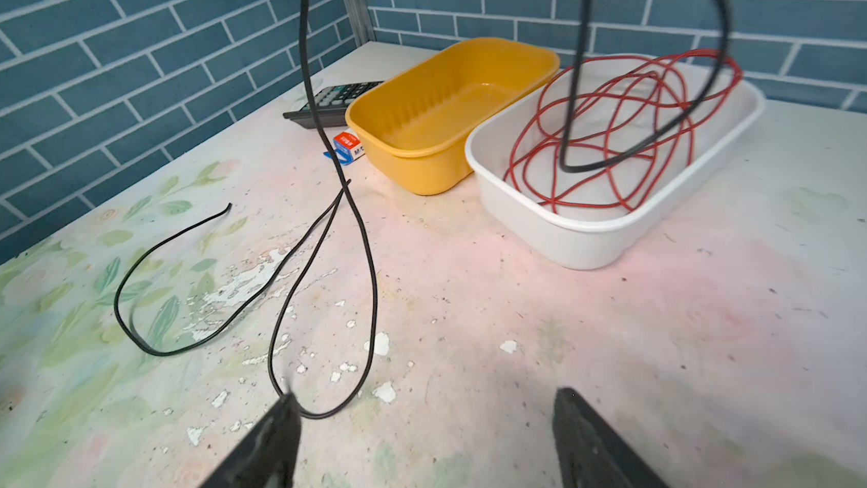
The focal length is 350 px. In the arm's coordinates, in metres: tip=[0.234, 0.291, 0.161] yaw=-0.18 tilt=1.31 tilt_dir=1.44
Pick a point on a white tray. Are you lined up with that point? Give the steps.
White tray: pixel (583, 238)
Going straight down, the gripper lands: below the image
Error right in the image ≈ 0.099 m
Error up in the image ≈ 0.131 m
Image right, in the arm's axes = (cos(yaw), sin(yaw)) = (cos(-0.18), sin(-0.18)) = (0.984, -0.179)
Image up, in the arm's axes = (-sin(yaw), cos(yaw)) = (0.179, 0.984)
Move = error right × image right + error up × image up = 0.099 × (0.984, -0.179) + 0.131 × (0.179, 0.984) = (0.121, 0.111) m
Target = tip + move = (0.234, 0.291) + (0.121, 0.111) = (0.355, 0.402) m
Distance to move = √(0.121² + 0.111²) = 0.164 m
Lined up (within 0.02 m)? 0.164 ≥ 0.02, so no
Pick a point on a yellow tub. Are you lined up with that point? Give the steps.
Yellow tub: pixel (412, 120)
Going straight down, the gripper lands: below the image
Error right in the image ≈ -0.033 m
Error up in the image ≈ 0.400 m
Image right, in the arm's axes = (cos(yaw), sin(yaw)) = (cos(-0.18), sin(-0.18)) = (0.984, -0.179)
Image up, in the arm's axes = (-sin(yaw), cos(yaw)) = (0.179, 0.984)
Move = error right × image right + error up × image up = -0.033 × (0.984, -0.179) + 0.400 × (0.179, 0.984) = (0.039, 0.400) m
Target = tip + move = (0.234, 0.291) + (0.039, 0.400) = (0.273, 0.691) m
Distance to move = √(0.039² + 0.400²) = 0.402 m
Lined up (within 0.02 m)? 0.402 ≥ 0.02, so no
